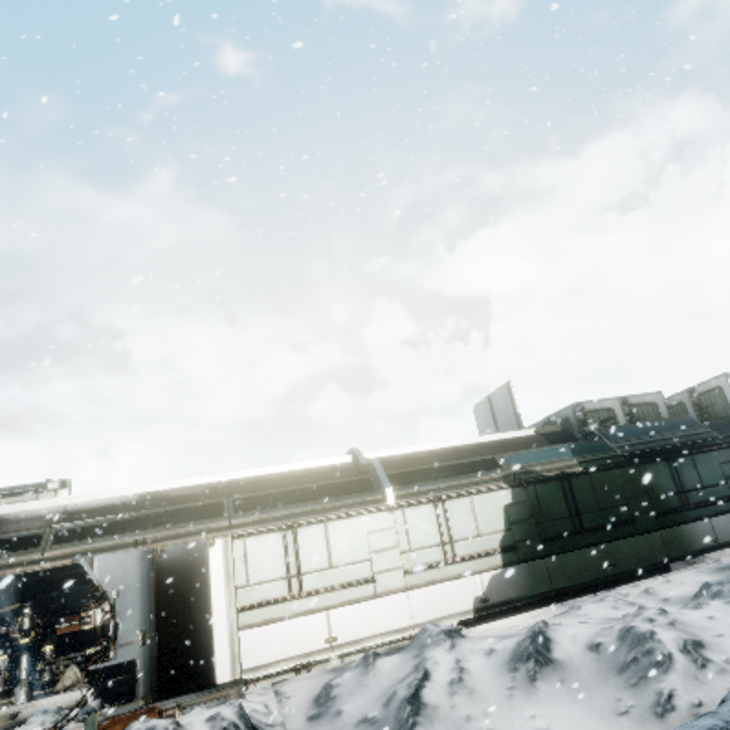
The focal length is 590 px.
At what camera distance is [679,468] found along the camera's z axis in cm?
1638

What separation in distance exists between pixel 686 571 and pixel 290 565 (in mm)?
10017

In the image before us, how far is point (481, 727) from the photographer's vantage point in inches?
337

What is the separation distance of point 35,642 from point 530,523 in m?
15.1

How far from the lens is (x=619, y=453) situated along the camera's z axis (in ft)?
55.0

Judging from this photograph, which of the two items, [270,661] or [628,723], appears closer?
[628,723]

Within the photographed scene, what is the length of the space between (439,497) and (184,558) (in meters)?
5.78

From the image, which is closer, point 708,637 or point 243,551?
point 708,637

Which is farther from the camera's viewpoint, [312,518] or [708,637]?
[312,518]

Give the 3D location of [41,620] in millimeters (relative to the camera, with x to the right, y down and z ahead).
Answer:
(-8911, 7104, 18197)

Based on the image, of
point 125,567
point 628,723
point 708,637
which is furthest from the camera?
point 125,567

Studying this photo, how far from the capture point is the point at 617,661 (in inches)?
365

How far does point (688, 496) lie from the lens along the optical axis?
16.1m

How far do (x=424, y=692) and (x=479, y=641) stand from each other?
82.4 inches

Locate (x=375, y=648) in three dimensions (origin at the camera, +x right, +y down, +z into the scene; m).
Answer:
(0.31, 6.00, 13.17)

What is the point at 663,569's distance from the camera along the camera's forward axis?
15242 millimetres

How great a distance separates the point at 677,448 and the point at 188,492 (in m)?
13.9

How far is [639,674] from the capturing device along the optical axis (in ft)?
28.9

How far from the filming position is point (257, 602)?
42.6 ft

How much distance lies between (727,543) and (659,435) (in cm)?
334

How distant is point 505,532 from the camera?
14631mm

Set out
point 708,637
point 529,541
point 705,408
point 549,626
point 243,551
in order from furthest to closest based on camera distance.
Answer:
point 705,408 > point 529,541 > point 243,551 > point 549,626 > point 708,637

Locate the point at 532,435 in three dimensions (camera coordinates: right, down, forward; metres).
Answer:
(5.52, 2.31, 18.88)
